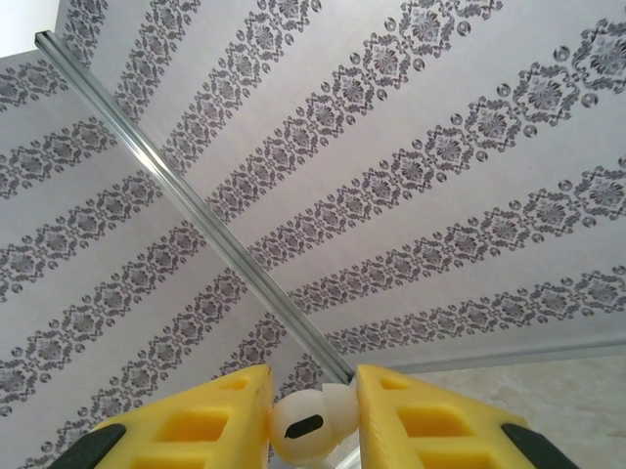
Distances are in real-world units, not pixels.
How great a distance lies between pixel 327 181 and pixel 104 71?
504mm

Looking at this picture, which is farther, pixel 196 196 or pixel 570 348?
pixel 196 196

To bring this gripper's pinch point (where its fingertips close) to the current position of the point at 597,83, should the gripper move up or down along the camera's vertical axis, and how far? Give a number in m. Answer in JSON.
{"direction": "up", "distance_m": 0.189}

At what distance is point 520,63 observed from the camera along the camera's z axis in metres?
0.40

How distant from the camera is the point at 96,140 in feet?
2.47

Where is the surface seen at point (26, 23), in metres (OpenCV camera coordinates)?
(-0.536, -0.403, 0.714)

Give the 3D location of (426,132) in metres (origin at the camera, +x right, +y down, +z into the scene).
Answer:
(0.146, -0.137, 0.493)

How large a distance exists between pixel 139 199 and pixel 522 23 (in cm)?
69.3

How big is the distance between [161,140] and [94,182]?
0.497 ft

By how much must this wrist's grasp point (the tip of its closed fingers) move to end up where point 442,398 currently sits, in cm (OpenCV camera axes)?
(2.4, -0.5, -2.1)

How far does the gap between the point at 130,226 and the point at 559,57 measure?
717mm

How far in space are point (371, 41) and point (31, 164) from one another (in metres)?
0.61

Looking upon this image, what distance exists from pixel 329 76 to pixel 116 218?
1.589 ft

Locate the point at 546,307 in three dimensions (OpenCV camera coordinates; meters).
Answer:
(0.336, 0.099, 0.550)

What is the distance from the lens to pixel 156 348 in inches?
27.56

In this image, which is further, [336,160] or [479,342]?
[479,342]

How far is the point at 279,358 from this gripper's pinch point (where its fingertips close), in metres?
0.79

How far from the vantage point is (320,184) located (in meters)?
0.63

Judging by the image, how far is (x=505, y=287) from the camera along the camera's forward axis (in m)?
0.57

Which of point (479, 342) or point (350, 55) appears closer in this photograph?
point (350, 55)

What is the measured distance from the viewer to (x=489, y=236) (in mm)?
533

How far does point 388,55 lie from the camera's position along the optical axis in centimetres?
46.1

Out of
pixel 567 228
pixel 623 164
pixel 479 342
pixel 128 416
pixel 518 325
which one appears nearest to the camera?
pixel 128 416

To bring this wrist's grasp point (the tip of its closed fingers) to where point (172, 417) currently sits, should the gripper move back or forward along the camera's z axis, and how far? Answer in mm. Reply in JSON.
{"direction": "back", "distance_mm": 24}

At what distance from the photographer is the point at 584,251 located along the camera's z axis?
477 mm

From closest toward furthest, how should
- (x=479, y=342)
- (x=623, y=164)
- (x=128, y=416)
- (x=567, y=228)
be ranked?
(x=128, y=416) < (x=623, y=164) < (x=567, y=228) < (x=479, y=342)

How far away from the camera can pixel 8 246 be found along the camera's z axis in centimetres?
60.9
